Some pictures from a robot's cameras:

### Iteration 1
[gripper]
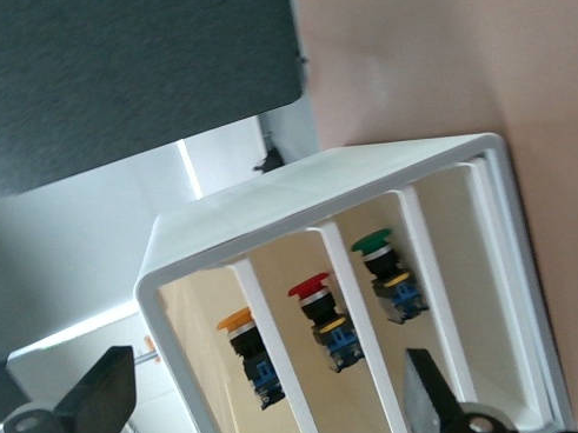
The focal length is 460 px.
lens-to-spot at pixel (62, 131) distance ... 96.1 inches.

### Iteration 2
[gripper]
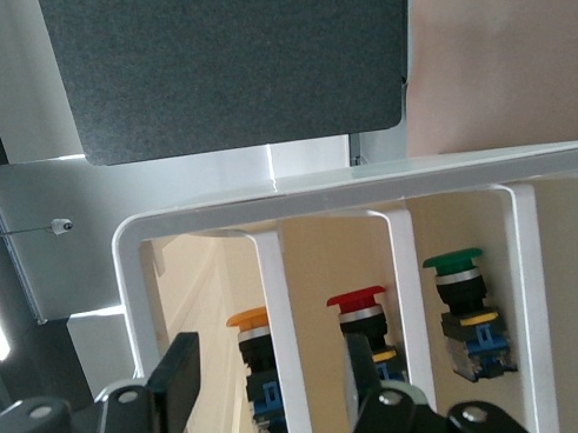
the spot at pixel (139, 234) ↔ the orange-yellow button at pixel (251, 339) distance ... 4.3 inches.
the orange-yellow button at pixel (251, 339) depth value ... 11.2 inches.
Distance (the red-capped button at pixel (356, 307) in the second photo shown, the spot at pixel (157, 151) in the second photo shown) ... 98.5 inches.

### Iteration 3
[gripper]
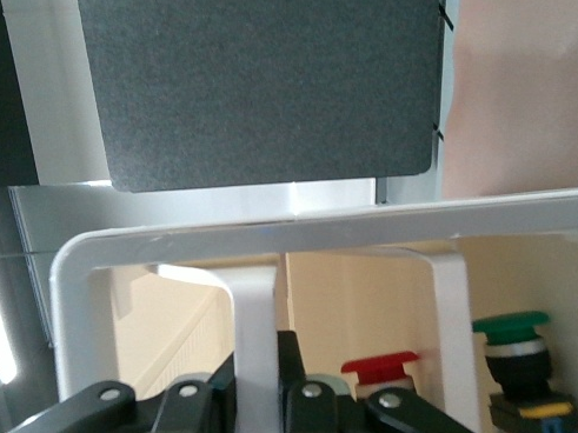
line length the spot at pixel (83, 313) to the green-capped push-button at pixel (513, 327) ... 7.5 inches.
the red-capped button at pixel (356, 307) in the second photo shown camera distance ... 11.2 inches.
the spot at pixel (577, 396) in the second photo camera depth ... 11.5 inches.
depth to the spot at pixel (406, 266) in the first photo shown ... 15.5 inches.
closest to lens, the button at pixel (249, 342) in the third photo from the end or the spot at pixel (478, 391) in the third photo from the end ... The button at pixel (249, 342) in the third photo from the end.
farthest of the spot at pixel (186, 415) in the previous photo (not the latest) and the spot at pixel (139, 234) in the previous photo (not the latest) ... The spot at pixel (139, 234) in the previous photo (not the latest).
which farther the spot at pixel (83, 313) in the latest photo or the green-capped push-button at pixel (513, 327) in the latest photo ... The green-capped push-button at pixel (513, 327) in the latest photo.
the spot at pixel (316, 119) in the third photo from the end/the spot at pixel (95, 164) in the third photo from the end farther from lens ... The spot at pixel (95, 164) in the third photo from the end.
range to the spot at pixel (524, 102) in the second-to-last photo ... 14.5 inches.
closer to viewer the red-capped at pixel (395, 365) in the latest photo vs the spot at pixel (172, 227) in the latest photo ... The spot at pixel (172, 227) in the latest photo.
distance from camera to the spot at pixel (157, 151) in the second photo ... 103.0 inches.
